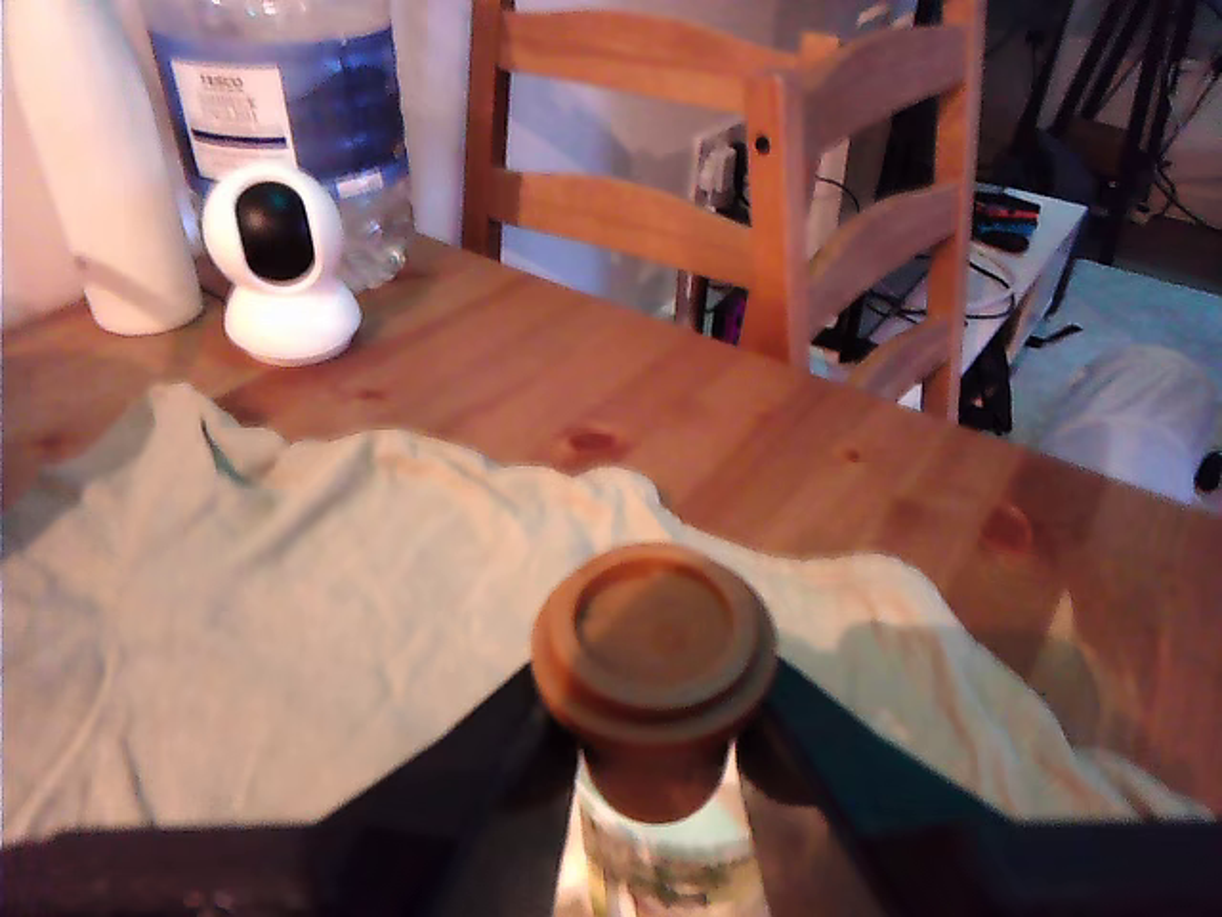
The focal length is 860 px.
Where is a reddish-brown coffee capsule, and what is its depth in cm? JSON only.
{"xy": [655, 644], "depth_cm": 9.9}
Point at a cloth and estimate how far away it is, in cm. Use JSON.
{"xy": [252, 619], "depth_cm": 37.9}
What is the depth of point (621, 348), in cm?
59.4
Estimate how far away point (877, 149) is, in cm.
119.9
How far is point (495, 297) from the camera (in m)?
0.645
